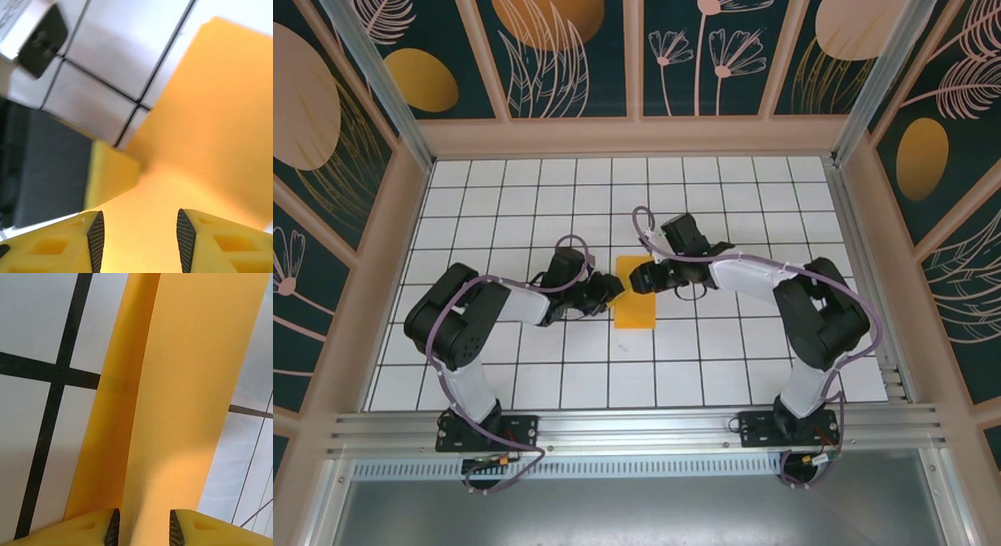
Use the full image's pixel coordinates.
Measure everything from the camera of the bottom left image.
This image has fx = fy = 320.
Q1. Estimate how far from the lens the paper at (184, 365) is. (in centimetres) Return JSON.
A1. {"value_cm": 11.2}

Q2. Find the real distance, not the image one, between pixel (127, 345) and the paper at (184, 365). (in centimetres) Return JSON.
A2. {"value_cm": 3.3}

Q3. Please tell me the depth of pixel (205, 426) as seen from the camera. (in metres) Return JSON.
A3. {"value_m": 0.144}

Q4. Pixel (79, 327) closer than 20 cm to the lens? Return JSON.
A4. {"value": true}

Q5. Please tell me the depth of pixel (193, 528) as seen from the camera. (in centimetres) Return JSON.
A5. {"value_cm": 7.6}

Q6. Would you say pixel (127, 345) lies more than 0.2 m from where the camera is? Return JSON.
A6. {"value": false}

